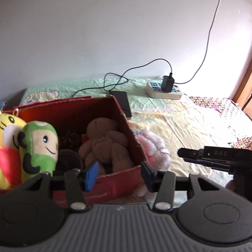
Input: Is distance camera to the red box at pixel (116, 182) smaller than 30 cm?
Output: Yes
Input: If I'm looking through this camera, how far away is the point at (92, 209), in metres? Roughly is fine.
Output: Roughly 0.06 m
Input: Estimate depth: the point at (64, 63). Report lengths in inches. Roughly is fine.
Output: Roughly 22 in
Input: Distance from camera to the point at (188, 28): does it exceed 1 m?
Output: No
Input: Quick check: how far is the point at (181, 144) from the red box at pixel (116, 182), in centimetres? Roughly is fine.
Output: Roughly 30 cm
